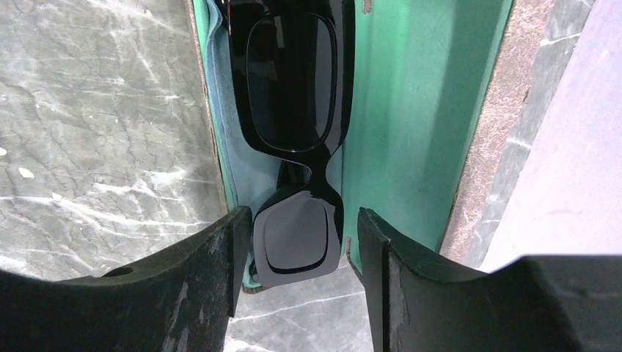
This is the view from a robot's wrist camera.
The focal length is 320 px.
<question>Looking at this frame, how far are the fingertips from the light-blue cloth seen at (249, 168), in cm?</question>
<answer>3.4 cm</answer>
